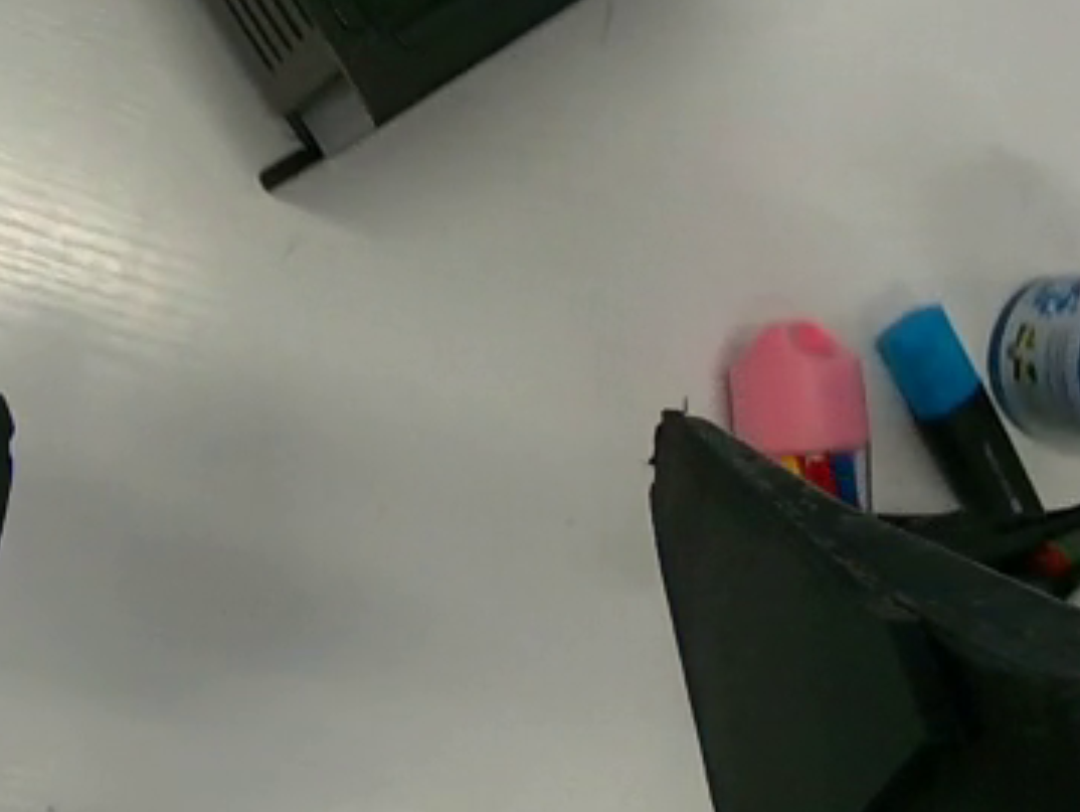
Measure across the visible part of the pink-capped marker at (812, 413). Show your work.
Real size ≈ 4.3 cm
Edge pixels: (731, 413), (867, 413)
Apparent size = 867 − 731 = 136 px
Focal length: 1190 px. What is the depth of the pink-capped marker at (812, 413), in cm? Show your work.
Depth = focal length × real size / apparent size = 1190 × 4.3 / 136 = 37.6 cm
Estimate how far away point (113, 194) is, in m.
0.35
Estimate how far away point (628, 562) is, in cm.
39.7
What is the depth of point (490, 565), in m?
0.38
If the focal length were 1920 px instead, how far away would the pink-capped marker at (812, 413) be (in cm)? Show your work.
Depth = focal length × real size / apparent size = 1920 × 4.3 / 136 = 60.7 cm
